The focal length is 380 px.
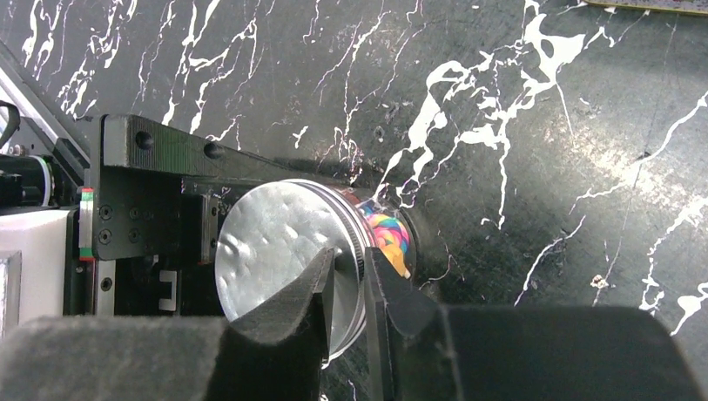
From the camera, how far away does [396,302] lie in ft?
0.29

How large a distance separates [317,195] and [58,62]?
0.40 metres

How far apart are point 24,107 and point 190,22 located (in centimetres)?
28.4

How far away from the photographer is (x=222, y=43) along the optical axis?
281 mm

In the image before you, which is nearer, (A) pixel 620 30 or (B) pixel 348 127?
(A) pixel 620 30

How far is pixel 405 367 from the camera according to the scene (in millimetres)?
48

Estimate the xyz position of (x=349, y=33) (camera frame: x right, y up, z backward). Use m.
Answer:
(-0.003, 0.101, -0.230)

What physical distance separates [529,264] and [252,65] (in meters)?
0.22

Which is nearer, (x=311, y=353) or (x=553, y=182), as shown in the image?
(x=311, y=353)

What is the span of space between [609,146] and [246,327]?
17.3 cm

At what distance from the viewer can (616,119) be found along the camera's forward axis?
0.544 ft

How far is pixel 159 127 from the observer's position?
16.3 centimetres

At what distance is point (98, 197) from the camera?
0.15 m

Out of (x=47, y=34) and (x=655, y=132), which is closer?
(x=655, y=132)

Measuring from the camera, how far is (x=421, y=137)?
0.21 m

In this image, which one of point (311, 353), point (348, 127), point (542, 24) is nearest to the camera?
point (311, 353)

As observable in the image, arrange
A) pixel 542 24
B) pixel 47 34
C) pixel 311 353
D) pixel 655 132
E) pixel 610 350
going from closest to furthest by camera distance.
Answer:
pixel 610 350
pixel 311 353
pixel 655 132
pixel 542 24
pixel 47 34

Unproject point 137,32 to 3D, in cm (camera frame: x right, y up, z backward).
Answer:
(-19.0, 14.7, -33.0)

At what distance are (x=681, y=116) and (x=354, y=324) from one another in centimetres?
16.0

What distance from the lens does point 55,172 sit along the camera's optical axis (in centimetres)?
37.9

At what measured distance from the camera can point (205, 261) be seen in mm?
217

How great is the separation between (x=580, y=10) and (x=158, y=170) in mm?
203

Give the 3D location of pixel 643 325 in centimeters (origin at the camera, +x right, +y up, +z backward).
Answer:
(2.6, -1.1, -3.3)
